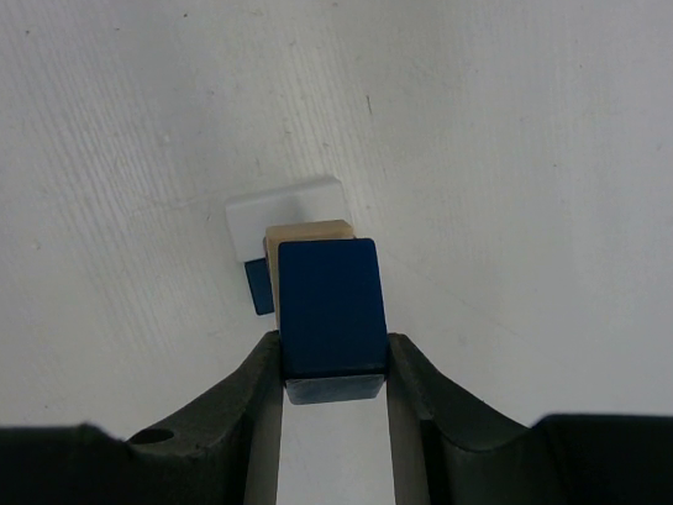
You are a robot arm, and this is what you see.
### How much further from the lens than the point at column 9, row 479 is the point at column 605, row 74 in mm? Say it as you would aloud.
Two hundred thirty millimetres.

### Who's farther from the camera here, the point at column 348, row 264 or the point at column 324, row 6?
The point at column 324, row 6.

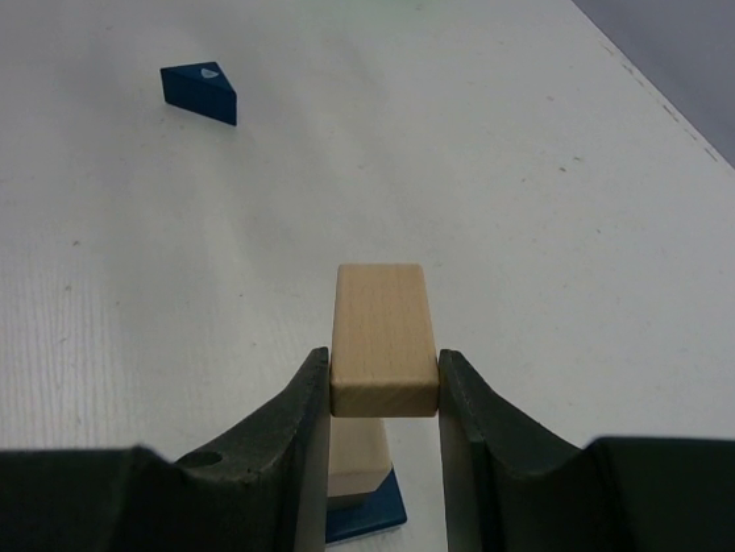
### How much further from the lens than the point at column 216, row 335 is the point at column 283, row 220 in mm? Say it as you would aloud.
Fifty-nine millimetres.

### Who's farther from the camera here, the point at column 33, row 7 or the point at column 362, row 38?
The point at column 362, row 38.

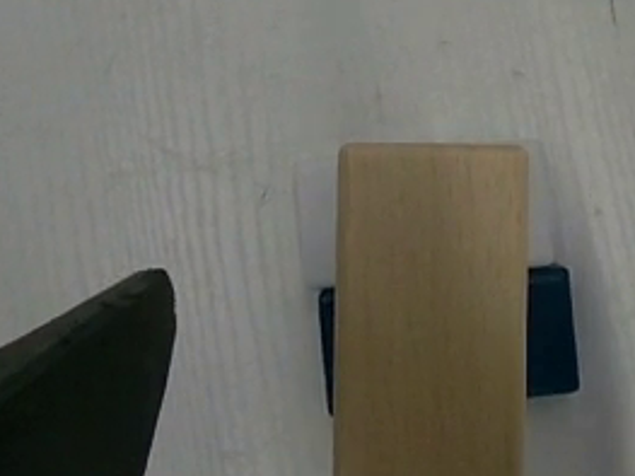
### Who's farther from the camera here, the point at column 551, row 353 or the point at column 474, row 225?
The point at column 551, row 353.

